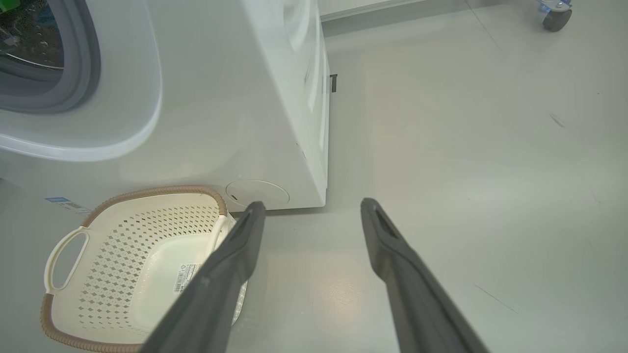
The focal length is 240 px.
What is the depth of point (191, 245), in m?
0.490
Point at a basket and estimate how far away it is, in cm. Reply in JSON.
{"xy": [158, 228], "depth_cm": 48.0}
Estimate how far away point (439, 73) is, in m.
0.607
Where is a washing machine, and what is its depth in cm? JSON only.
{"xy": [164, 92], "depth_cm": 23.7}
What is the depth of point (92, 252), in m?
0.403
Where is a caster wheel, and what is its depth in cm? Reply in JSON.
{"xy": [557, 18], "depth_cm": 58.0}
